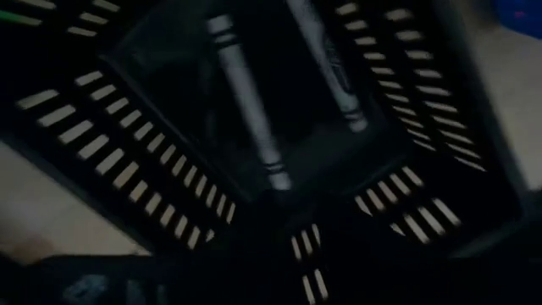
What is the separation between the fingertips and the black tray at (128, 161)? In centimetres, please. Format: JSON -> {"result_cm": 6.6}
